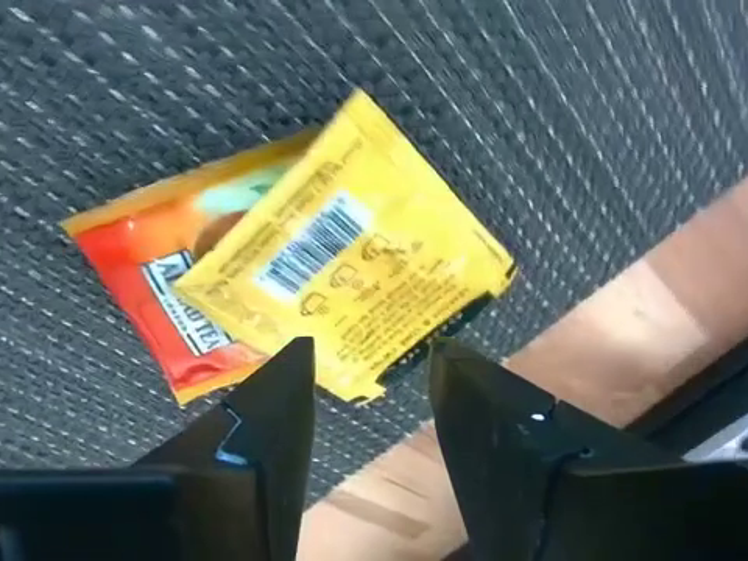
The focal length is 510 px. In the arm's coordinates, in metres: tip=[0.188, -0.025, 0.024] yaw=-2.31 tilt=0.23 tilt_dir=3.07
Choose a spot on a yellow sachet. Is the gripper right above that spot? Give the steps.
Yellow sachet: pixel (337, 281)
Spot straight below the gripper: (354, 285)
Error right in the picture: about -0.004 m
Error up in the picture: about 0.002 m
Picture right, in the arm's axes = (cos(yaw), sin(yaw)) = (cos(-2.31), sin(-2.31)) = (-0.674, -0.739)
Picture up, in the arm's axes = (-sin(yaw), cos(yaw)) = (0.739, -0.674)
Move = error right * picture right + error up * picture up = -0.004 * (-0.674, -0.739) + 0.002 * (0.739, -0.674) = (0.004, 0.002) m
Target = tip + move = (0.188, -0.025) + (0.004, 0.002) = (0.192, -0.023) m
Length of the move = sqrt(0.004^2 + 0.002^2) = 0.004 m
Lined up (within 0.02 m)? 0.004 < 0.02, so yes
